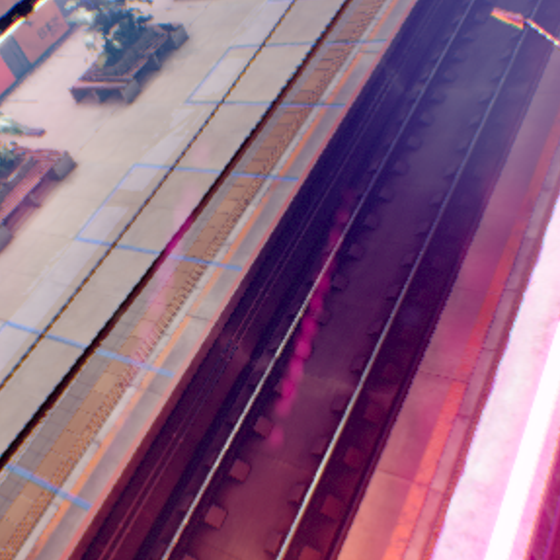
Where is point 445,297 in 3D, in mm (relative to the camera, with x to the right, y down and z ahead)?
(3451, 410, 13364)

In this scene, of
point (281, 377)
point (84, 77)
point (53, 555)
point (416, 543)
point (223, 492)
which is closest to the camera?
point (416, 543)

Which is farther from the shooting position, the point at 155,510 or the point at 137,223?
the point at 137,223

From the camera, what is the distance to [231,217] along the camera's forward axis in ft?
51.3

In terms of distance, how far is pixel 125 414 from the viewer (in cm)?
1245

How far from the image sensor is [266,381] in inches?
522

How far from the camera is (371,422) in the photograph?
1214 centimetres

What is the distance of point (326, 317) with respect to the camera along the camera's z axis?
14201 mm

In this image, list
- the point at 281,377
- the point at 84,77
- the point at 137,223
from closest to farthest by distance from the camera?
the point at 281,377, the point at 137,223, the point at 84,77

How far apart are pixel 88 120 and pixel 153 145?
12.7 ft

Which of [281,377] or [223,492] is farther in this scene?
[281,377]

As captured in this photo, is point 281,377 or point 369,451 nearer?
point 369,451

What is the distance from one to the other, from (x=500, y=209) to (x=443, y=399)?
15.1ft

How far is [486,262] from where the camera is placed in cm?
1242

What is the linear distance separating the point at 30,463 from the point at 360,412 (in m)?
6.77

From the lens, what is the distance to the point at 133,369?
43.2ft

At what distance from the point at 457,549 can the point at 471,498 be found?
28 cm

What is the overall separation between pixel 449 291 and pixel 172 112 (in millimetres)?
11084

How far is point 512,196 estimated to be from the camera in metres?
13.4

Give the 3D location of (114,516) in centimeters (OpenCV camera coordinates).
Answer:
(-320, 455, 1155)

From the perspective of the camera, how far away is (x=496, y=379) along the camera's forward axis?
3704 mm

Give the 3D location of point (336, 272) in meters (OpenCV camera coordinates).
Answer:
(1.32, -0.14, 15.10)

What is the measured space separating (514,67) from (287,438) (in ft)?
40.6
